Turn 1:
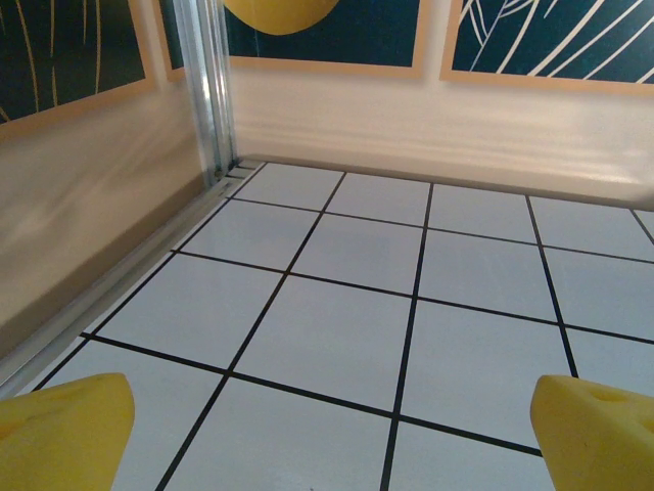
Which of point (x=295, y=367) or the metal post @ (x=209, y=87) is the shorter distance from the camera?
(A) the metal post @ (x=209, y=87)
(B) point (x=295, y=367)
B

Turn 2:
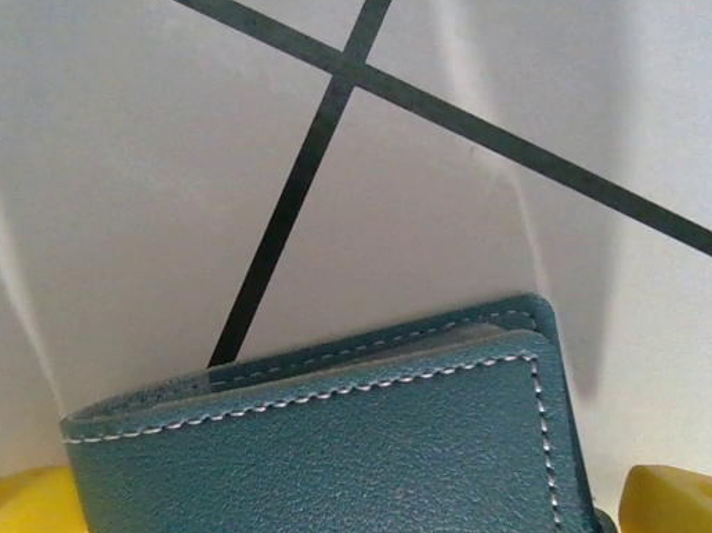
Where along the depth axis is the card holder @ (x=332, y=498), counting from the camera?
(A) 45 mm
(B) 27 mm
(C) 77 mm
C

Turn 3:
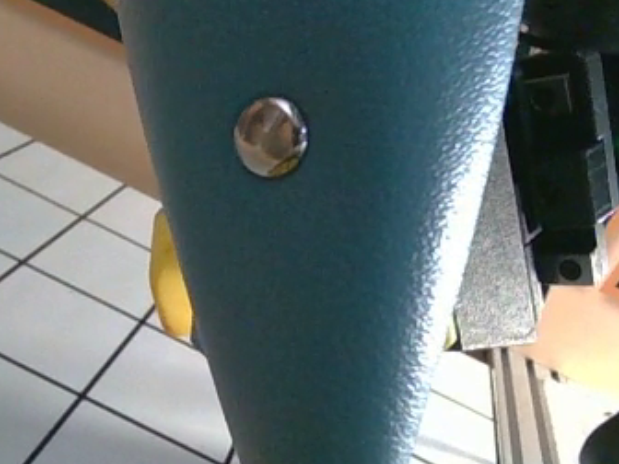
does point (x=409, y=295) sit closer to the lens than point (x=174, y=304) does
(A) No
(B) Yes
B

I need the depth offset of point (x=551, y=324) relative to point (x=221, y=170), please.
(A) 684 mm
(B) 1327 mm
A

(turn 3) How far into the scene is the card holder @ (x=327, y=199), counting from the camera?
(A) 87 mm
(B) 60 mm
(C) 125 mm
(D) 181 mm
B

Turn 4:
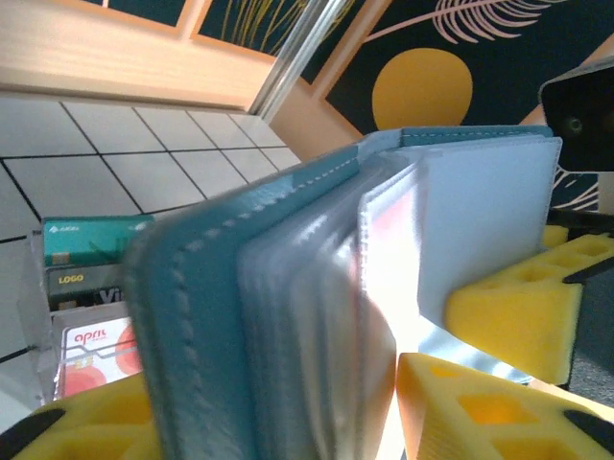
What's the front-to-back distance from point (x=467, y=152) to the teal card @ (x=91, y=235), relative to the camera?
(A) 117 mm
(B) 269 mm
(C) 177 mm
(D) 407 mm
C

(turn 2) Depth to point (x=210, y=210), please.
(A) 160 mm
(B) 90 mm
B

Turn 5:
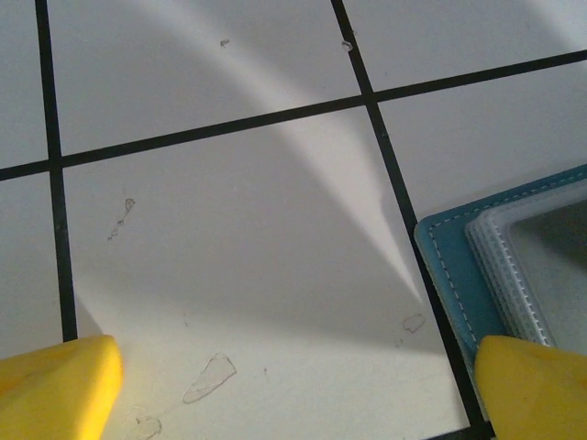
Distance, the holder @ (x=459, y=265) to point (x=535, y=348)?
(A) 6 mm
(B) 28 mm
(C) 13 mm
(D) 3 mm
B

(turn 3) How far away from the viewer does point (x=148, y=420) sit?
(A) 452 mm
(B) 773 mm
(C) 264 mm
A

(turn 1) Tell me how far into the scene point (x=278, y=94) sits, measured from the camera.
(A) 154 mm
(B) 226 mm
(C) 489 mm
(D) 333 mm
C

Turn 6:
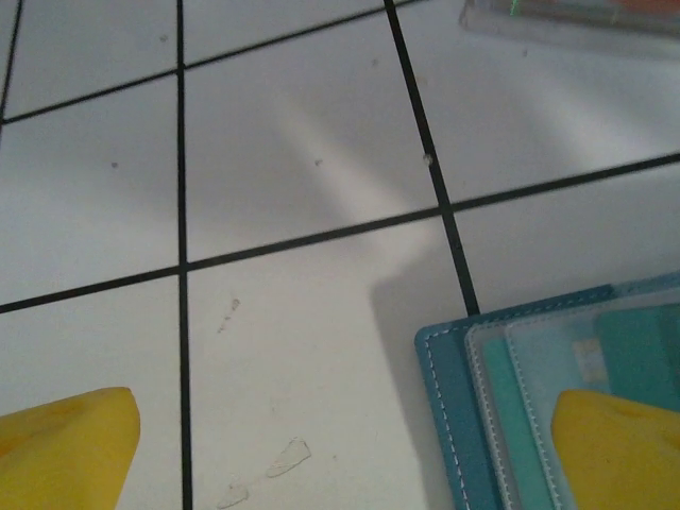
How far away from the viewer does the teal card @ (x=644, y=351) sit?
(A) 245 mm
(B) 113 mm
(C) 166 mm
B

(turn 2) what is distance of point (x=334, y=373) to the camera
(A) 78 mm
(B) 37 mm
A

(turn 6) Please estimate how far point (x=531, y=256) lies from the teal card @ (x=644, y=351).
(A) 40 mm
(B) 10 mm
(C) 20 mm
A

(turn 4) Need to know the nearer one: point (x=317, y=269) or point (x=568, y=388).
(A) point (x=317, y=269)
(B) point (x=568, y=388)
A

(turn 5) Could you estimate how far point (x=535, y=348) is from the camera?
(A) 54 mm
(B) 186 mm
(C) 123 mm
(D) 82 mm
D

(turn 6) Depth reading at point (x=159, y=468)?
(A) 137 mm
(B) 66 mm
A

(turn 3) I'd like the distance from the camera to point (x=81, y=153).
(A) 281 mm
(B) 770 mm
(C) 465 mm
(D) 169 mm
B

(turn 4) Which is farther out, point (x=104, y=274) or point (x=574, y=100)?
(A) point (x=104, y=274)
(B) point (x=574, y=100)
A

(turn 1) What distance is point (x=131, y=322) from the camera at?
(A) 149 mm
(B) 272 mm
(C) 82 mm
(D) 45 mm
B

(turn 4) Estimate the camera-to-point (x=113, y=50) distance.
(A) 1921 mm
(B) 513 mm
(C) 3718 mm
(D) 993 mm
B

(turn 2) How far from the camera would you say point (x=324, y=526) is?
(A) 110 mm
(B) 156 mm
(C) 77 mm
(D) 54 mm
C

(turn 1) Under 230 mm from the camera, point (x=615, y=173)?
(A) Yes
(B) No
B

